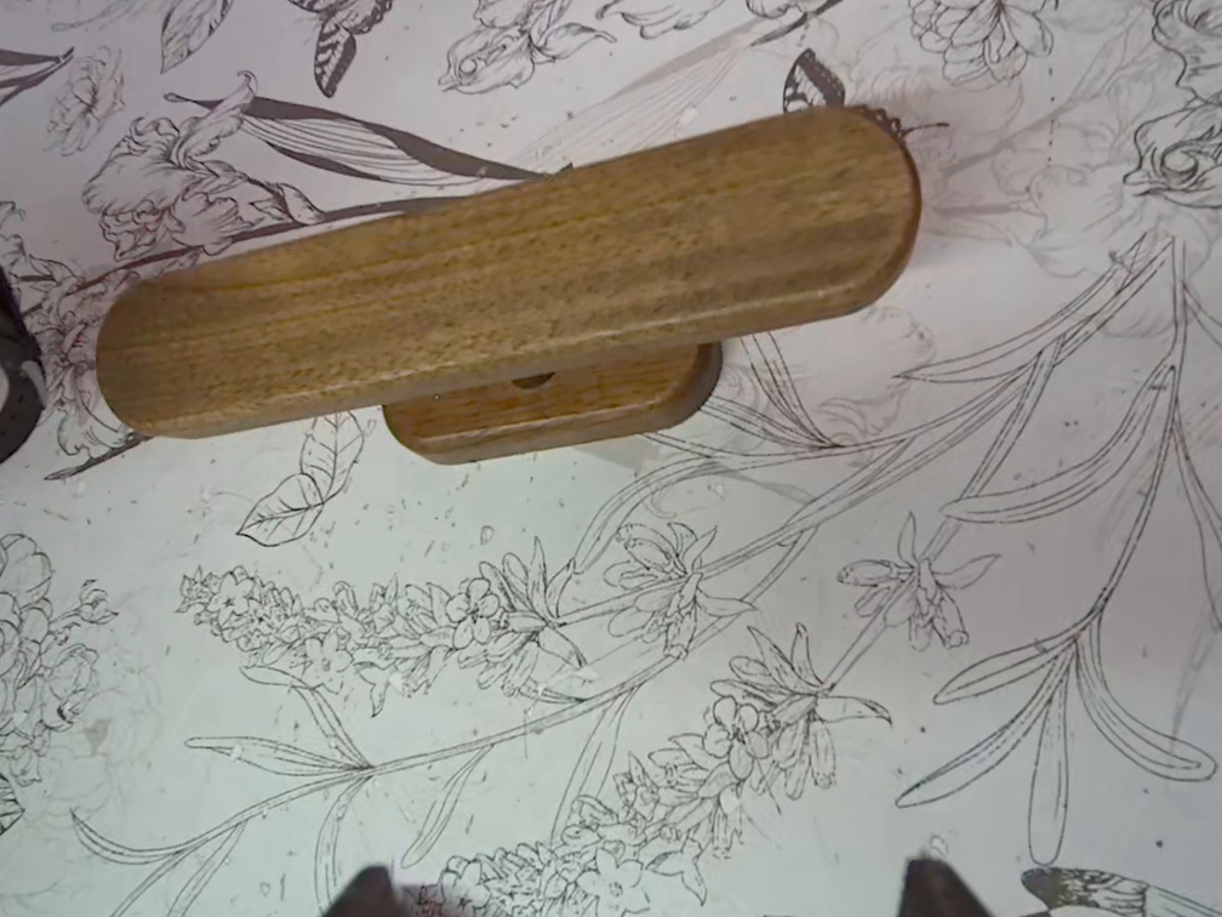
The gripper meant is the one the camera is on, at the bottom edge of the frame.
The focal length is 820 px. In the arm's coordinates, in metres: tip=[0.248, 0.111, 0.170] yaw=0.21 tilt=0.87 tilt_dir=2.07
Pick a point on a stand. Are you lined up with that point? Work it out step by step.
Stand: at (513, 275)
Where the gripper would land if it went straight down: (826, 834)
Gap right in the image ≈ -0.067 m
Gap up in the image ≈ 0.136 m
Image right, in the arm's axes = (cos(yaw), sin(yaw)) = (cos(0.21), sin(0.21)) = (0.978, 0.208)
Image up, in the arm's axes = (-sin(yaw), cos(yaw)) = (-0.208, 0.978)
Move = gap right × image right + gap up × image up = -0.067 × (0.978, 0.208) + 0.136 × (-0.208, 0.978) = (-0.094, 0.119) m
Target = tip + move = (0.248, 0.111) + (-0.094, 0.119) = (0.154, 0.230) m
Distance to move = √((-0.094)² + 0.119²) = 0.152 m
Lined up (within 0.02 m)? 0.152 ≥ 0.02, so no
